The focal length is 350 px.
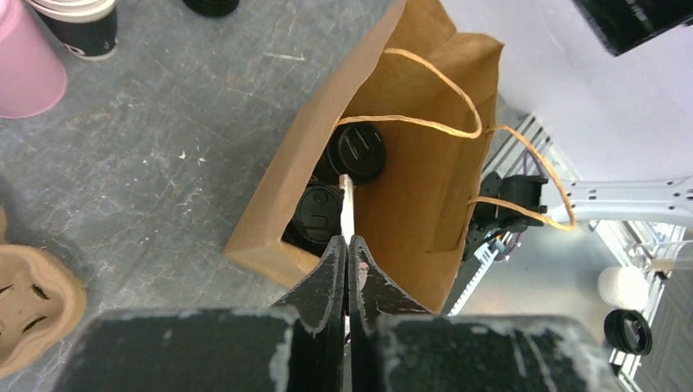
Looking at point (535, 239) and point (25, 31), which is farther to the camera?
point (535, 239)

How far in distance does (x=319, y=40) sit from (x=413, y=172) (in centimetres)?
34.8

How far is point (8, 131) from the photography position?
0.405 m

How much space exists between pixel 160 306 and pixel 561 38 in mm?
808

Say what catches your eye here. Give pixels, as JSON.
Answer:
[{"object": "white wrapped straw", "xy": [346, 204]}]

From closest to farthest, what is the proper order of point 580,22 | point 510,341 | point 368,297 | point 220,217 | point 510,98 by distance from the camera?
point 510,341, point 368,297, point 220,217, point 580,22, point 510,98

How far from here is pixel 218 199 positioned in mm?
490

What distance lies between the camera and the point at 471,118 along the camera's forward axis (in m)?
0.333

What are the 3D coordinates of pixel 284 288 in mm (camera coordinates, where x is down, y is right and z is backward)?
(131, -96, -505)

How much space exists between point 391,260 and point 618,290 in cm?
69.0

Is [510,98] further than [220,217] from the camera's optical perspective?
Yes

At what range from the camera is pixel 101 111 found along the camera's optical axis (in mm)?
449

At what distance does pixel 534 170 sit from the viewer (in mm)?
786

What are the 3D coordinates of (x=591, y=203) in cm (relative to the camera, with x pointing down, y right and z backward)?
(1.0, 34.4, -50.4)

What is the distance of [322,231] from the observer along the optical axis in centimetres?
41.3

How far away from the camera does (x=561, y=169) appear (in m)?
0.827

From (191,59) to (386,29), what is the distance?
35.0 cm

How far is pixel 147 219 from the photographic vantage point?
17.65 inches
